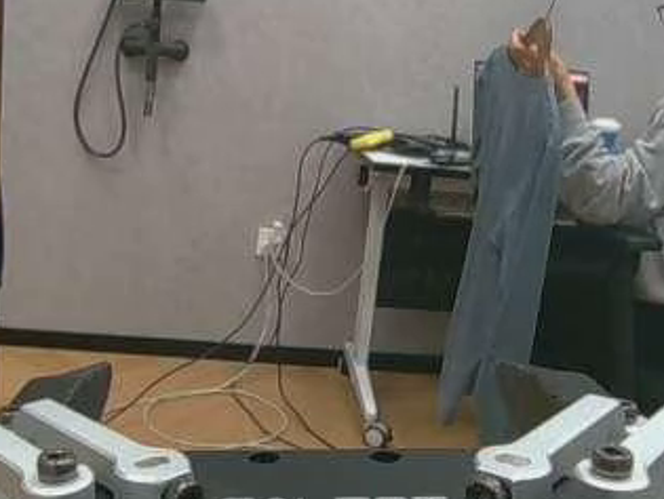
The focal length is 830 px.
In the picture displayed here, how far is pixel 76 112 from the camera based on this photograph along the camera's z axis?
239.2 centimetres

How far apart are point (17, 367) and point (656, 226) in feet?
5.670

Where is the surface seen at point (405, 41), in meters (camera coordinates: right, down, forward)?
(0.217, -0.621, 2.466)

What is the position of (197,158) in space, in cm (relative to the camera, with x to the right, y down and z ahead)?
(-40.7, -27.3, 247.4)

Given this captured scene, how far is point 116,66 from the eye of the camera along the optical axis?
2372 millimetres

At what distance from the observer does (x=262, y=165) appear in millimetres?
2506

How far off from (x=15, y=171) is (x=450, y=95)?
1312mm

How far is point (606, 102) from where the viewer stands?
8.486ft

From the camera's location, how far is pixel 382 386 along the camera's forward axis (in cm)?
261.6

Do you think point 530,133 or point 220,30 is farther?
point 220,30

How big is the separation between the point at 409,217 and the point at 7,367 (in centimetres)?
123.5

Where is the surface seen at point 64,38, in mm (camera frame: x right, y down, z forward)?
(-779, -613, 2334)

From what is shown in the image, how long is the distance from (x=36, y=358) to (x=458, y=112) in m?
1.462

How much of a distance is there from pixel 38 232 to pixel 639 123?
1.852 meters

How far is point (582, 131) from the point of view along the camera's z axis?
1631mm

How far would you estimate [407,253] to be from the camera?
2.438 metres

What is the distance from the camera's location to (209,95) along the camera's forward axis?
2.433 meters

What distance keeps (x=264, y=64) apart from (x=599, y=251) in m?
1.172

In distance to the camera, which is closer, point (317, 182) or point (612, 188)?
point (612, 188)

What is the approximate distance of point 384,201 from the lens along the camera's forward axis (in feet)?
7.567

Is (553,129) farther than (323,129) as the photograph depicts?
No
